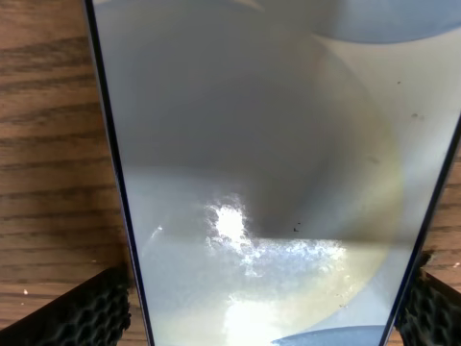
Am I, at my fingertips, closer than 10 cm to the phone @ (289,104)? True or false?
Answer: True.
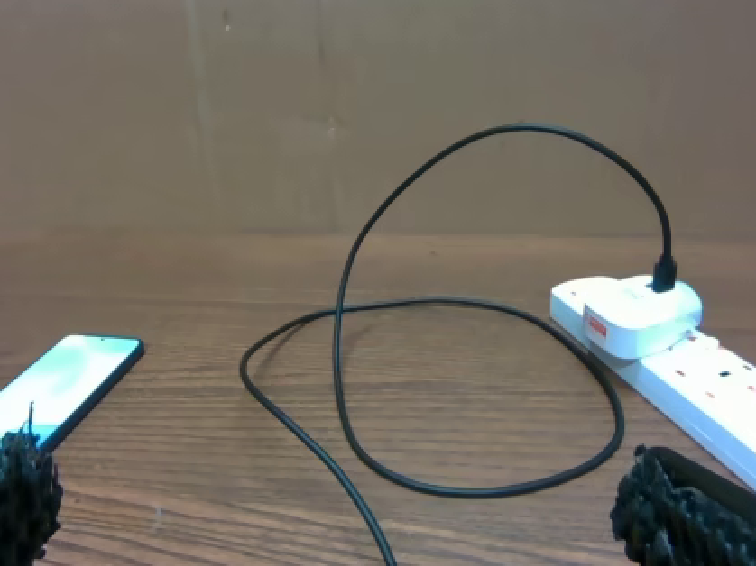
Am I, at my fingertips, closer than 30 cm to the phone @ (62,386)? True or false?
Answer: False.
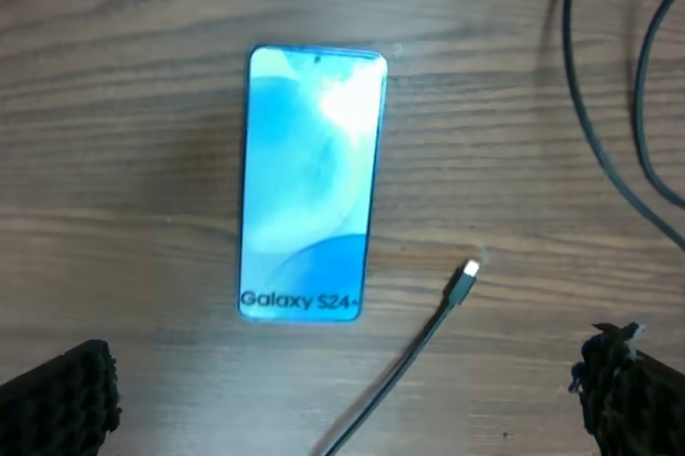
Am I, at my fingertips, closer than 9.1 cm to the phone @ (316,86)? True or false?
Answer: False.
